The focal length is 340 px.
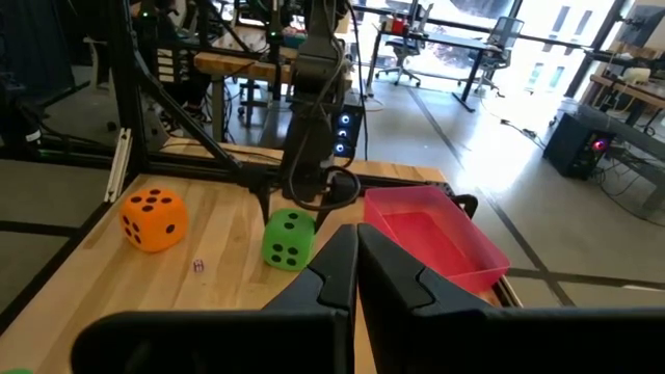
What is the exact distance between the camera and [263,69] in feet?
5.335

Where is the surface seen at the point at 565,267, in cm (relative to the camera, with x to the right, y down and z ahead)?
(142.7, 50.3, 202.5)

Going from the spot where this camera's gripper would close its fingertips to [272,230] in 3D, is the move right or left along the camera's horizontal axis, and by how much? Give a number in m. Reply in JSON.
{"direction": "left", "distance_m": 0.103}

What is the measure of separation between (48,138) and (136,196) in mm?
410

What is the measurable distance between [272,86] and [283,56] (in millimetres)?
179

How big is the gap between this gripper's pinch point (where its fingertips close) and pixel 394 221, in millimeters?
658

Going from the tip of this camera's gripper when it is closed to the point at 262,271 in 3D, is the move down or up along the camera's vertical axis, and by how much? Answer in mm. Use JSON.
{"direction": "down", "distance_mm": 128}

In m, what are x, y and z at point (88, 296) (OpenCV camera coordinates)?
(-0.344, 0.161, 0.479)

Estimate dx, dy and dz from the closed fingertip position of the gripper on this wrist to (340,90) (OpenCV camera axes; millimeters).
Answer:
(4, -150, 366)

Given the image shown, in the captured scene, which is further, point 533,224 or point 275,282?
point 533,224

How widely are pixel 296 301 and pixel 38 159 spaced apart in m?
0.933

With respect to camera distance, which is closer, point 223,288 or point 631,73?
point 223,288

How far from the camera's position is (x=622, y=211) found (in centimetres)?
273.1

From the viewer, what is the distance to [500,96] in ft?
16.202

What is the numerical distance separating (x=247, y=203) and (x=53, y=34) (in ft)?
10.246

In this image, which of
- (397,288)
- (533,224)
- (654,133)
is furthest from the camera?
(654,133)

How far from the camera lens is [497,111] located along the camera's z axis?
4.449m

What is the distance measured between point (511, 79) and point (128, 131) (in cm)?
532.4

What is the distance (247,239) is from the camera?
0.630 metres

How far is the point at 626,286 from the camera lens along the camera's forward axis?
1959mm

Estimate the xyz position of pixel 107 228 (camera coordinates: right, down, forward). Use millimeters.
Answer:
(-395, 78, 596)

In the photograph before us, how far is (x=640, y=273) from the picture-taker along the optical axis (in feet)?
6.799

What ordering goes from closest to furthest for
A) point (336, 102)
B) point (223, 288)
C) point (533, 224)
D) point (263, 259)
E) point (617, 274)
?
point (336, 102)
point (223, 288)
point (263, 259)
point (617, 274)
point (533, 224)

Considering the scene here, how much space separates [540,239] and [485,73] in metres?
3.344

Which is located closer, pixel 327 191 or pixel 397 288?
pixel 397 288

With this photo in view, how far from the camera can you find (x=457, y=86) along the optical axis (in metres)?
5.053

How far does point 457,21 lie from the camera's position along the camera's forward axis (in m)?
4.516
